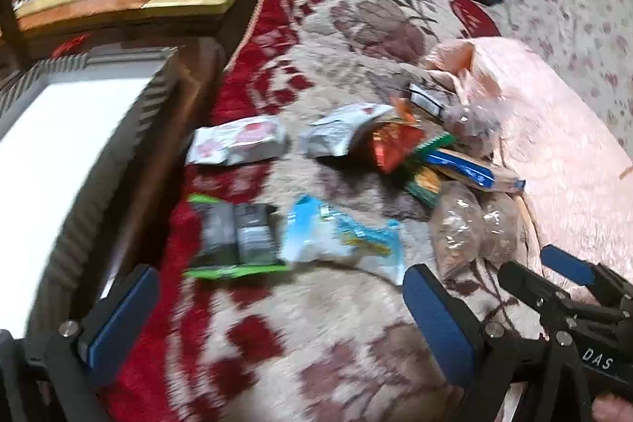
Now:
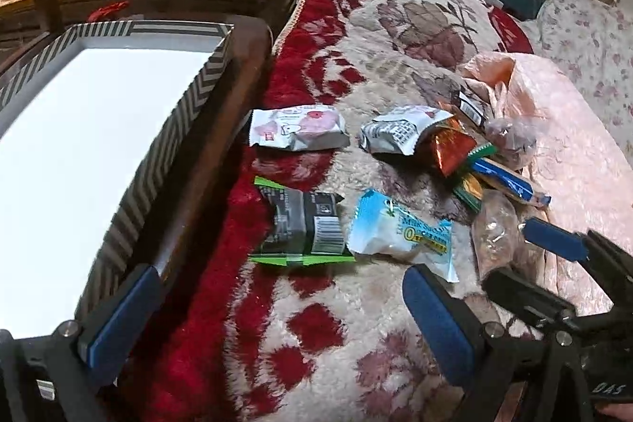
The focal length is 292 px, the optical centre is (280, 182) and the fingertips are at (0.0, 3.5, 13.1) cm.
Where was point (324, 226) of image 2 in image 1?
[253, 237]
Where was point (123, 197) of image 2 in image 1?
[64, 223]
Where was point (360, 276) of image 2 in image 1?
[300, 285]
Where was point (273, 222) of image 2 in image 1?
[200, 237]
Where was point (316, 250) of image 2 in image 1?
[245, 261]
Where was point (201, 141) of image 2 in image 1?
[144, 164]
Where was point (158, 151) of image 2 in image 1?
[97, 178]
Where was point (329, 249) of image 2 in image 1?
[260, 259]
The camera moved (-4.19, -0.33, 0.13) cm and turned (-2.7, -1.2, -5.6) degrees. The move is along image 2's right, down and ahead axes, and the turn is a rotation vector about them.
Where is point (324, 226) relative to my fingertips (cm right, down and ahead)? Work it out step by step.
In image 1: (253, 237)
Lens distortion: small
Corrected for the turn = (253, 237) rotated by (2.7, 1.2, 5.6) degrees = (255, 220)
Disparity in x = 255 - 324 = -69 px
Pixels from centre = 255 - 280 = -25 px
Depth = (focal length × move right - pixels from centre × move ahead) / disparity = (292 × (-4.19) - (-25) × 0.13) / (-69) = (-1223.48 - (-3.25)) / (-69) = -1220.23 / (-69) = 17.7 cm
Right of the camera = (x - centre x) × depth / focal length = (324 - 280) × 17.7 / 292 = 2.7 cm
Down from the camera = (y - centre y) × depth / focal length = (226 - 182) × 17.7 / 292 = 2.7 cm
Offset = (right, down, depth) - fingertips = (2.7, 2.7, 17.7) - (0.0, 3.5, 13.1) = (2.7, -0.8, 4.6) cm
Is that point where the fingertips would close? no
